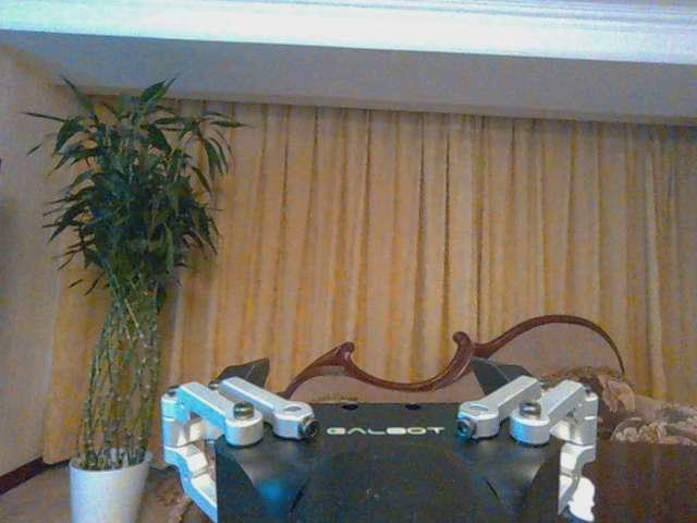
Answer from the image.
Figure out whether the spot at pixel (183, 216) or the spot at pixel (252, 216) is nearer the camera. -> The spot at pixel (183, 216)
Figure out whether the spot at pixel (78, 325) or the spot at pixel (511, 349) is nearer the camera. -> The spot at pixel (511, 349)
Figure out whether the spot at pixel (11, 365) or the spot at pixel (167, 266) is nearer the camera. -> The spot at pixel (167, 266)
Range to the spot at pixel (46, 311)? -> Around 8.3 ft
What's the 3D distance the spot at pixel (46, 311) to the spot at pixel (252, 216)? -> Around 4.4 ft
